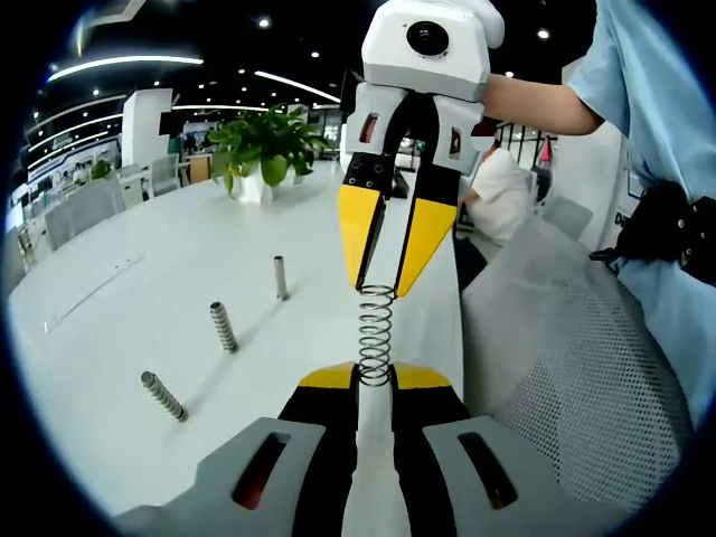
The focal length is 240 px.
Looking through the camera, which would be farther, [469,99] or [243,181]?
[243,181]

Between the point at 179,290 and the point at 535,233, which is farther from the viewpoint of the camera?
the point at 179,290

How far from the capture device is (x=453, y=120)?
0.116m

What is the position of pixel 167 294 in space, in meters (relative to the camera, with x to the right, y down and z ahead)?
(-0.287, 0.048, 0.247)

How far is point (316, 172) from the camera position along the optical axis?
123.7cm

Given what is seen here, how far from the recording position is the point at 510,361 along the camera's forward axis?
0.640ft

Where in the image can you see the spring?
[375,329]

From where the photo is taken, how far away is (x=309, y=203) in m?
0.685

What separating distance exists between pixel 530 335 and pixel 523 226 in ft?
0.494

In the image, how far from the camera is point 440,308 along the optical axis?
0.304m

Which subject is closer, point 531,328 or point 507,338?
point 531,328

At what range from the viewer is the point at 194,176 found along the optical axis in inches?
127.00

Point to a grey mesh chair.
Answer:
[582,370]

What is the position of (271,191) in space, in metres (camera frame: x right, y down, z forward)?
(-0.293, -0.212, 0.661)

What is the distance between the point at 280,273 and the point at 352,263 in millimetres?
185

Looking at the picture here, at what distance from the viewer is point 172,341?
186mm

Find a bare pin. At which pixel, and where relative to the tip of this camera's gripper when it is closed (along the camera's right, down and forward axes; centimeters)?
(281, 276), offset (-10.6, -4.0, 15.5)

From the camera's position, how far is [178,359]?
0.170 metres

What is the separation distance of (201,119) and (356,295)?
21.300 feet

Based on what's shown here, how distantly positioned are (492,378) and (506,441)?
195mm
